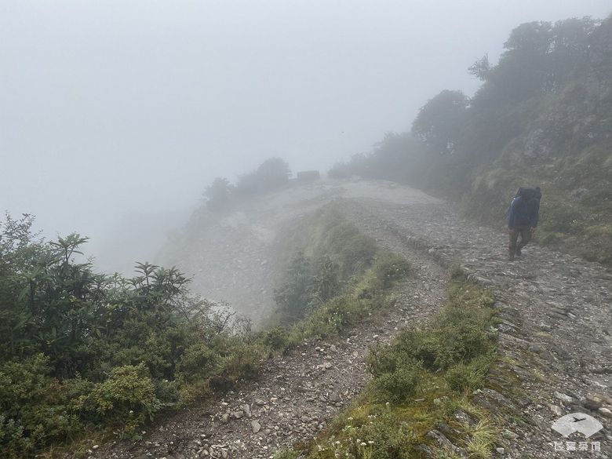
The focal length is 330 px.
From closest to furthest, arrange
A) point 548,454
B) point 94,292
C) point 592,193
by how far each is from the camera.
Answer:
point 548,454
point 94,292
point 592,193

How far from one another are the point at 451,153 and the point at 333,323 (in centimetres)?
3648

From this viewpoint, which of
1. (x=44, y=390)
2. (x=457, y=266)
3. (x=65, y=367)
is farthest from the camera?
(x=457, y=266)

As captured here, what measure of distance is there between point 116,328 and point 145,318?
691mm

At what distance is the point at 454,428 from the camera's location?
461cm

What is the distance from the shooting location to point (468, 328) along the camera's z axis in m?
7.16

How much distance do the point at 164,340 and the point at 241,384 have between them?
222 centimetres

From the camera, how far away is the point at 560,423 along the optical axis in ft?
15.9

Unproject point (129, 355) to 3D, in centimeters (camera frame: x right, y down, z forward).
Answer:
(-377, 268, 711)

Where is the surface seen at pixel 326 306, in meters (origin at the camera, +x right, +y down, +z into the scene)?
(0.67, 2.46, 10.67)

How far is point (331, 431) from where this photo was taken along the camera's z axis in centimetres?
514

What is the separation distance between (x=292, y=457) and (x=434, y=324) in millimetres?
5143

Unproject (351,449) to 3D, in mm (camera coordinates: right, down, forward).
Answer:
(587, 2809, 4262)

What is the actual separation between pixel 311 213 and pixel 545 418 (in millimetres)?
34013

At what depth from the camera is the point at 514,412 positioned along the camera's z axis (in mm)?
4988

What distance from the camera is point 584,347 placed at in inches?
280

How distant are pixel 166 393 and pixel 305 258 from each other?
16.7m

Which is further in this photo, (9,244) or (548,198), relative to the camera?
(548,198)

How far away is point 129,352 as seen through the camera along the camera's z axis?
713 cm

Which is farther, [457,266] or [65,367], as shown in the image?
[457,266]

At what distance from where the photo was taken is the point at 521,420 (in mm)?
4816

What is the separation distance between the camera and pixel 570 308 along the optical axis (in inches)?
352

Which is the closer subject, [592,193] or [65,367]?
[65,367]
